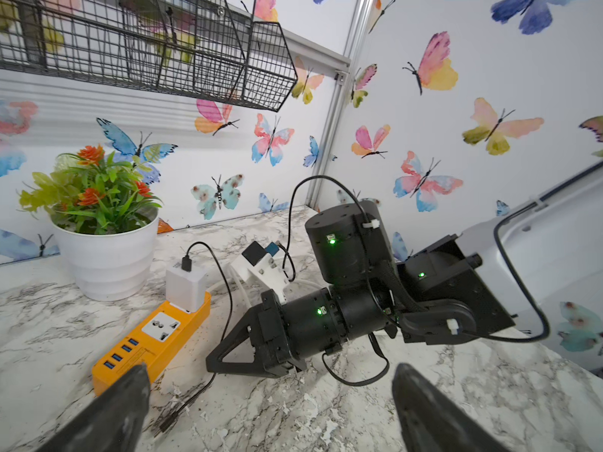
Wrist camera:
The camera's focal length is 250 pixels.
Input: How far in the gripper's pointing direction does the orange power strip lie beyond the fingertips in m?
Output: About 0.144 m
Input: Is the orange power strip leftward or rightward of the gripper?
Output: Left
